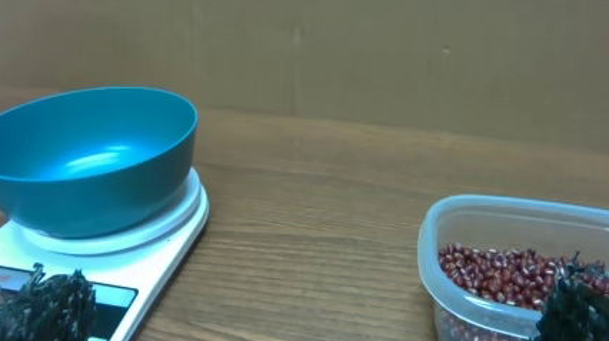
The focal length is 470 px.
How much do the fingers need to go left or right to get in line with the bowl at 79,159? Use centimetres. Use a full sentence.
Answer: To line the gripper up with the bowl at 79,159, it needs to move 22.5 centimetres left.
is the white scale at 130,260 on the gripper's right side
(Y/N)
Answer: N
What's the depth to the bowl at 79,159? Use centimetres. Use a full sentence.
Answer: The camera is separated from the bowl at 79,159 by 42.5 centimetres.
If we only count the gripper's forward direction, how far is the white scale from the fingertips? Use centimetres. Use a full sentence.
Answer: Only counting the approach direction, the white scale is forward of the fingertip plane by 19.7 centimetres.
